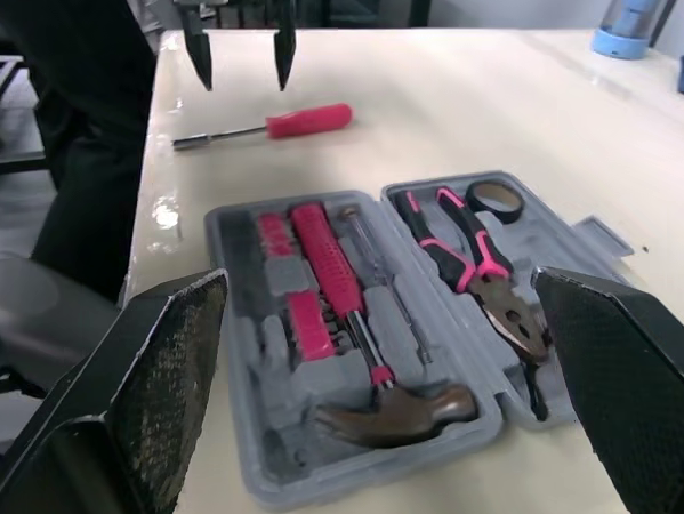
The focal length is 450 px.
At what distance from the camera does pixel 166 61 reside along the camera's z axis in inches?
23.14

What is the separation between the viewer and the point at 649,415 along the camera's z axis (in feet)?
0.214

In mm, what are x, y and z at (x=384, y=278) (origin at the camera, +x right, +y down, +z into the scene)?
(26, 13, 283)

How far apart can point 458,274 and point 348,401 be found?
10.5 cm

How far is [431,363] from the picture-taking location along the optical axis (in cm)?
23.5

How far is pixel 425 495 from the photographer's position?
19.8 cm

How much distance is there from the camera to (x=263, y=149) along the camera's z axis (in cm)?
42.4

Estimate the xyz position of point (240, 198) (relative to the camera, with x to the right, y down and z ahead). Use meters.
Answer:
(-0.083, -0.048, 0.365)

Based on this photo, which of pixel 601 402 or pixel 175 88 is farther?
pixel 175 88

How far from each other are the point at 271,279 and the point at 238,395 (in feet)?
0.250

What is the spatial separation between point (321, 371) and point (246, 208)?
135 millimetres

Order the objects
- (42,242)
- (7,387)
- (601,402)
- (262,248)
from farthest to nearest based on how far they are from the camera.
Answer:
(42,242), (7,387), (262,248), (601,402)

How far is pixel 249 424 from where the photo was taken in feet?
0.679

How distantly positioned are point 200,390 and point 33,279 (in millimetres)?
366

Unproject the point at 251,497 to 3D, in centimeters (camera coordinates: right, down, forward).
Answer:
(-3.8, 10.2, 19.0)

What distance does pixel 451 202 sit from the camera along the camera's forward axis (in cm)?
32.6

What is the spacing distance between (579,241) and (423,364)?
0.162 meters

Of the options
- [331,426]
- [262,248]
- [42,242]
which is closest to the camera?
[331,426]

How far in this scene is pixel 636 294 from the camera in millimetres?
75

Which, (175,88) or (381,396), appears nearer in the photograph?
(381,396)

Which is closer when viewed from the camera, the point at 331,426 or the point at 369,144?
the point at 331,426

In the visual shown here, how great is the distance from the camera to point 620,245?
319 mm

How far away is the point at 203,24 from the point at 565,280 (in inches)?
14.24
